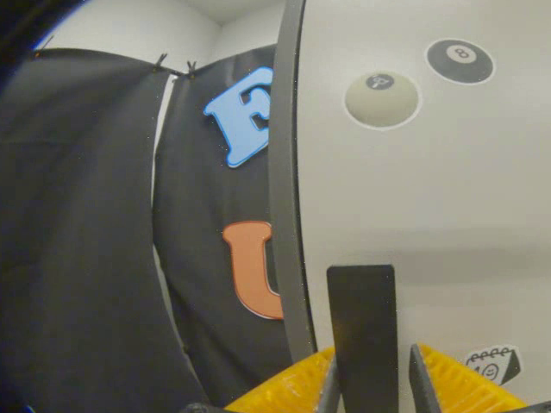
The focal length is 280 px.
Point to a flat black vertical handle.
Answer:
[362,312]

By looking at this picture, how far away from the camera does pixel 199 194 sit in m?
0.871

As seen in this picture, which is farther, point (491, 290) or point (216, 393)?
point (216, 393)

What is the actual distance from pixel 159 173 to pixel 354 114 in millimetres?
917

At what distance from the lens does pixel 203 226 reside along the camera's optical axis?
84.2cm

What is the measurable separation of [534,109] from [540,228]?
0.281ft

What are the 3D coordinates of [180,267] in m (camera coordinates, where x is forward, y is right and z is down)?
(0.850, -0.322, 0.209)

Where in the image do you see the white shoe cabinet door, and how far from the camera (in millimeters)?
(498, 226), 107 millimeters

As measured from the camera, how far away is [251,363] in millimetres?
721

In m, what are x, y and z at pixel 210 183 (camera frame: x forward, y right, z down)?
(0.869, -0.210, -0.087)

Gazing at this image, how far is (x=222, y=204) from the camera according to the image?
2.735 ft

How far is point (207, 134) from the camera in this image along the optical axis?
3.014 ft

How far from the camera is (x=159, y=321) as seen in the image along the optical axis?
2.585 feet

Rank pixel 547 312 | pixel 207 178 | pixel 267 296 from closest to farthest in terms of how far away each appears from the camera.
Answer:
pixel 547 312, pixel 267 296, pixel 207 178

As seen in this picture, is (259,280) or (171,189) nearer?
(259,280)

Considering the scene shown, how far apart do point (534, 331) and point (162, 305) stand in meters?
0.945

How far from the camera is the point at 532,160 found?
10.2cm

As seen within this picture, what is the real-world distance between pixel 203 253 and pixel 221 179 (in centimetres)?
25.6

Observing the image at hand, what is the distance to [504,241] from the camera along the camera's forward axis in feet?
0.344
